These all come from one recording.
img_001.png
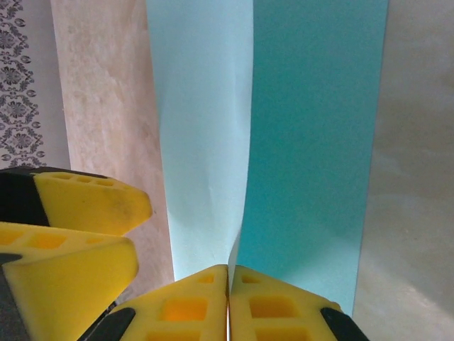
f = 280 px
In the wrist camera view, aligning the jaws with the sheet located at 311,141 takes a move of 0.032 metres to the right and 0.037 metres up.
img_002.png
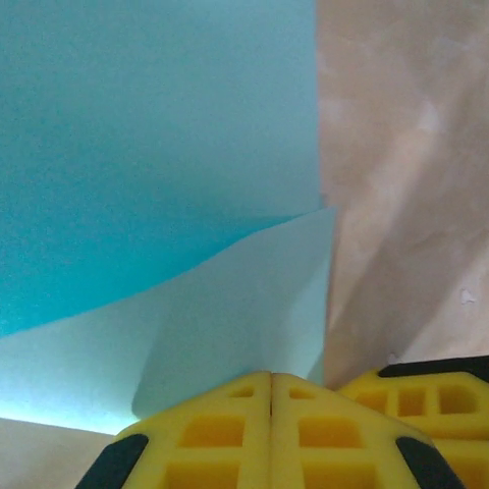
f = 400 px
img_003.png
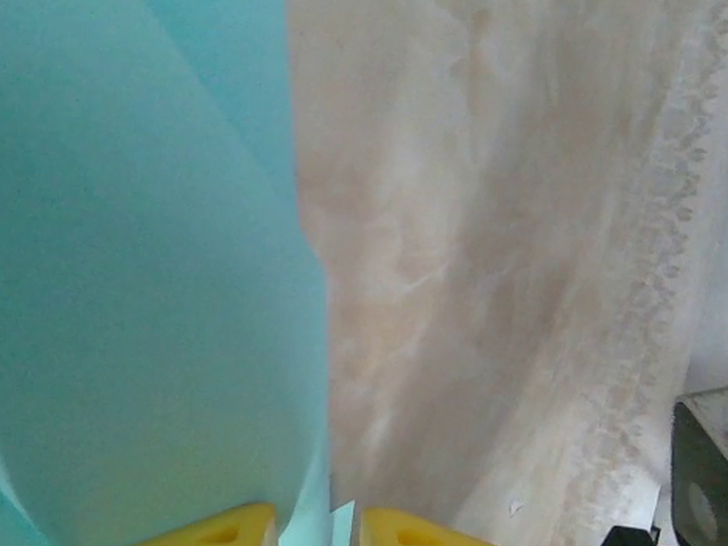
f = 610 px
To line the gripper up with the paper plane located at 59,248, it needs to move 0.027 metres to the left.
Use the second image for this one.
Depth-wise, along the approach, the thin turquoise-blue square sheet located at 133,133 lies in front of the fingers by 0.007 metres.
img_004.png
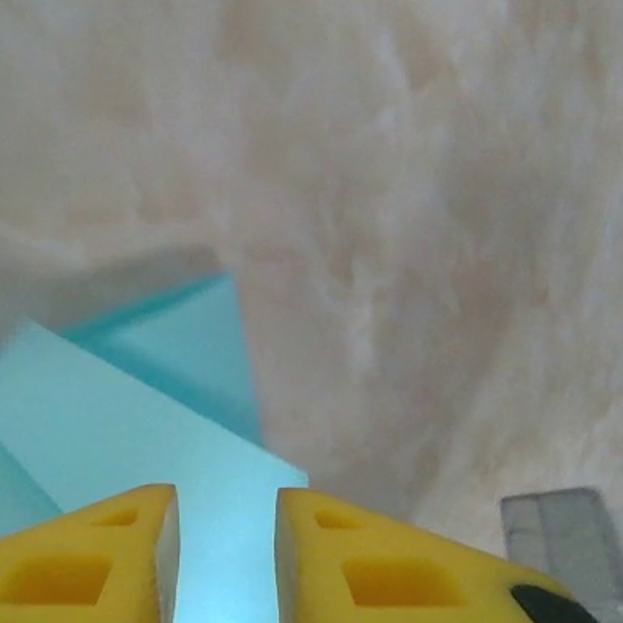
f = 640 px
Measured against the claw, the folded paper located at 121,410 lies left.
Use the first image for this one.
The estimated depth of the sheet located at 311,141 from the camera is 0.107 metres.
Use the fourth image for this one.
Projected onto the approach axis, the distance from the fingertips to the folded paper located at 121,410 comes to 0.053 metres.
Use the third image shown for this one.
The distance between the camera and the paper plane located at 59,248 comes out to 0.063 metres.
